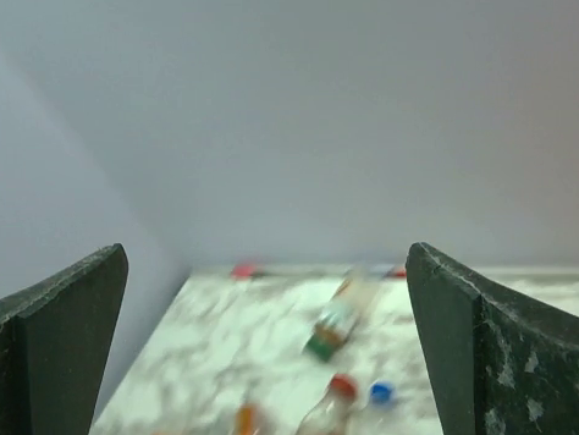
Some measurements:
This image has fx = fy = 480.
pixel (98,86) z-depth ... 0.848 metres.
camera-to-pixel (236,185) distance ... 0.892 metres.
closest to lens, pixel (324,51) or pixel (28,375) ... Pixel (28,375).
